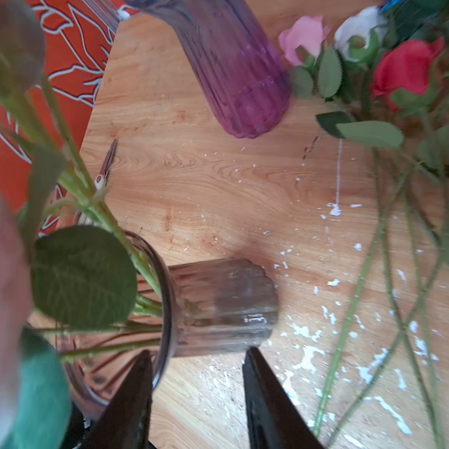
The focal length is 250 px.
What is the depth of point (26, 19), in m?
0.077
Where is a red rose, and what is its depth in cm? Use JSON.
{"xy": [404, 67], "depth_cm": 22.8}
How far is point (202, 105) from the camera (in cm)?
43.1
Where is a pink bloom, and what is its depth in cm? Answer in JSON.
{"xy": [307, 33], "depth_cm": 30.9}
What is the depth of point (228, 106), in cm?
31.1
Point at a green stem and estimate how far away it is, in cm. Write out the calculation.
Pixel: (404, 178)
Opposite edges: (315, 422), (402, 174)
Size in the image = √((402 − 315)² + (422 − 174)²) = 263 px
Real size ≈ 25.6 cm
Depth = focal length × real size ÷ size in the image = 250 × 25.6 ÷ 263 = 24.3 cm
